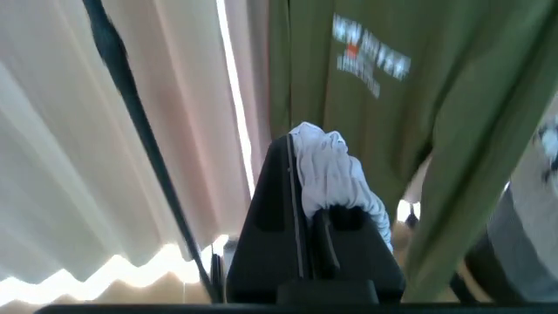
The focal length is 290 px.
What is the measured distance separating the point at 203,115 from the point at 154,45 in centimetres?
16.2

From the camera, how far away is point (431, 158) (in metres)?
0.373

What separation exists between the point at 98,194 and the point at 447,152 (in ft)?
2.375

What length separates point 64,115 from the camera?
0.550 meters

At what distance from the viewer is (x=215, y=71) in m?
0.544

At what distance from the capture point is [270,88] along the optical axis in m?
0.610

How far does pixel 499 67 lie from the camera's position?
0.269 m

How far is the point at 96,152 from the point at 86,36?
9.57 inches

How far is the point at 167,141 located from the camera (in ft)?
2.023

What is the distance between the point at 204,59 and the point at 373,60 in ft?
0.988

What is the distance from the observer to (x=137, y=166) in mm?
724

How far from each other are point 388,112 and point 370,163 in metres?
0.103

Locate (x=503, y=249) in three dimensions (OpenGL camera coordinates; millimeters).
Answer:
(583, -242, -726)

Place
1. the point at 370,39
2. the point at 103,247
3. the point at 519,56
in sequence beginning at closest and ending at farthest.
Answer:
1. the point at 519,56
2. the point at 370,39
3. the point at 103,247

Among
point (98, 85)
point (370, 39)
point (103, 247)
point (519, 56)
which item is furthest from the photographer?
point (103, 247)

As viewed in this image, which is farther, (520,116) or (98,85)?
(98,85)

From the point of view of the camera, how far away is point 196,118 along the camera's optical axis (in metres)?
0.614

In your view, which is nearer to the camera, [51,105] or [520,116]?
[520,116]

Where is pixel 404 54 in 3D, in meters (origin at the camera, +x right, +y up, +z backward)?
(0.160, 0.129, -0.359)

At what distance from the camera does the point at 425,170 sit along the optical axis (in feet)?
1.334

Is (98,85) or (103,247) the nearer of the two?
(98,85)

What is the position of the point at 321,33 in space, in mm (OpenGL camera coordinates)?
(73, 204, -470)

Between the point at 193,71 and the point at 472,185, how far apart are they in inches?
19.27
